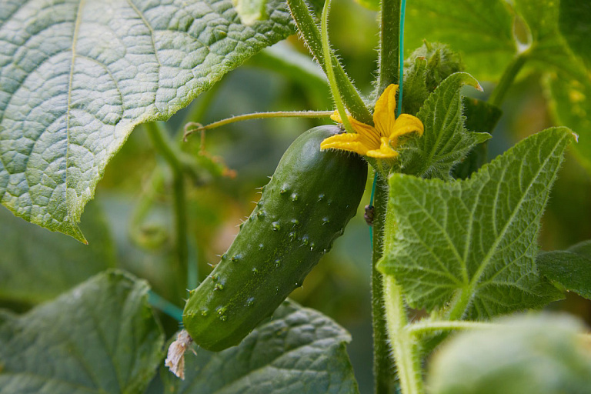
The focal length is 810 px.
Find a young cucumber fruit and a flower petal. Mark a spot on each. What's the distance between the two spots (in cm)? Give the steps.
Young cucumber fruit: pixel (278, 241), depth: about 32.0 cm
Flower petal: pixel (385, 111), depth: about 31.7 cm
Gap in the image plane: about 6.6 cm
Depth gap = 32.0 - 31.7 = 0.3 cm
Total distance = sqrt(gap in the image plane^2 + depth gap^2) = sqrt(6.6^2 + 0.3^2) = 6.6 cm
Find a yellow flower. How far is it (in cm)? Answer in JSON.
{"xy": [376, 134], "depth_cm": 32.1}
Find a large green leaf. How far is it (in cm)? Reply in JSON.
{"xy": [475, 232], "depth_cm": 29.5}
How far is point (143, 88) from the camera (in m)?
0.335
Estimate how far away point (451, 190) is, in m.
0.288
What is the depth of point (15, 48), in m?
0.352
